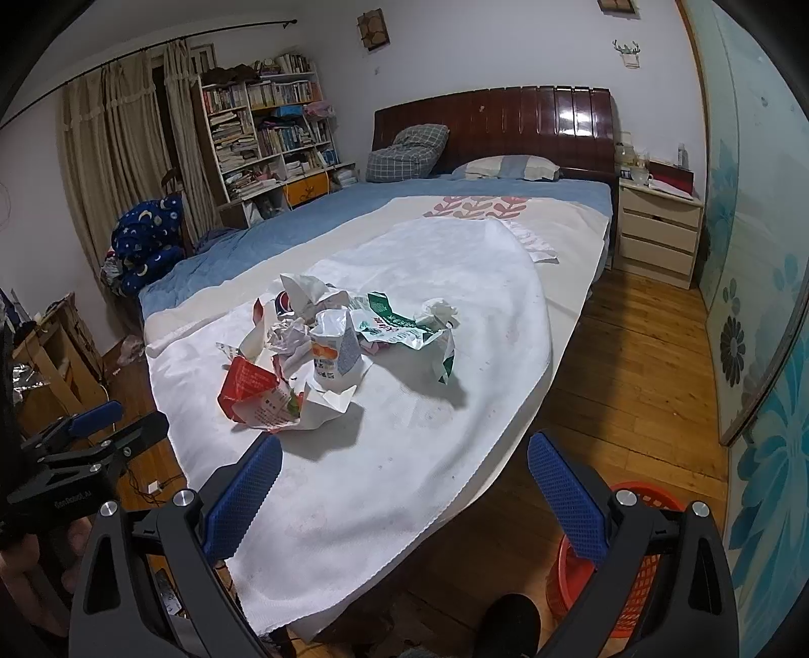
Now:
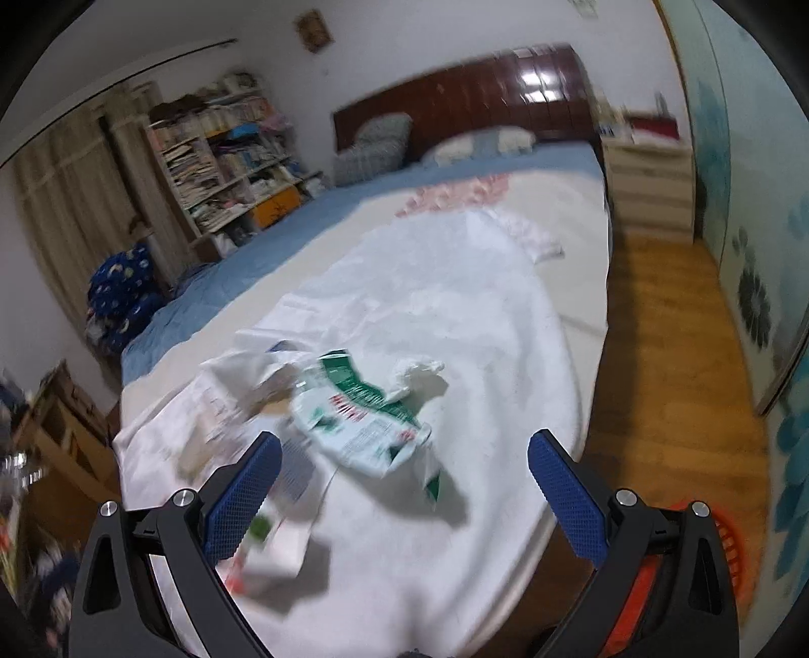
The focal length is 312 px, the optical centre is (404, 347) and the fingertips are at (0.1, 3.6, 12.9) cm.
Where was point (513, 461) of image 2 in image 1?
[501, 377]
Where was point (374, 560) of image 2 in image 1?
[395, 422]
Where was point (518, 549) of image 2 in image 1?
[499, 432]
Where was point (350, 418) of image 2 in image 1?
[388, 330]
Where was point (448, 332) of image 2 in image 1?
[462, 297]
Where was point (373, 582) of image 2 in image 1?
[393, 438]
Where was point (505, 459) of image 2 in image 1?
[496, 375]
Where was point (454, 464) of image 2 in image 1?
[459, 370]
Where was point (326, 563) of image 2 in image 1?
[358, 423]
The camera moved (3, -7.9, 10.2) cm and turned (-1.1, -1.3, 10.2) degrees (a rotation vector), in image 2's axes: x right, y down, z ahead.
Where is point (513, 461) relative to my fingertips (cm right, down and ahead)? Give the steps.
Match in image 1: (501, 377)
Lens distortion: too large to triangulate
Estimated depth ≈ 20.8 cm
Right of the camera ≈ 8.0 cm
Down from the camera ≈ 8.4 cm
From the fingertips = (right, down, depth) - fingertips = (8.0, 8.4, 20.8) - (0.1, 3.6, 12.9) = (7.9, 4.8, 7.9) cm
Would closing now pinch that exact spot? no
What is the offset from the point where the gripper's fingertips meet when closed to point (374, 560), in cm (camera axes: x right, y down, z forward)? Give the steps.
Match in image 1: (395, 422)
Lens distortion: too large to triangulate
Estimated depth ≈ 17.1 cm
Right of the camera ≈ -2.0 cm
Down from the camera ≈ 14.2 cm
From the fingertips = (right, down, depth) - fingertips = (-2.0, 14.2, 17.1) - (0.1, 3.6, 12.9) = (-2.1, 10.6, 4.2) cm
Would closing now pinch that exact spot? no
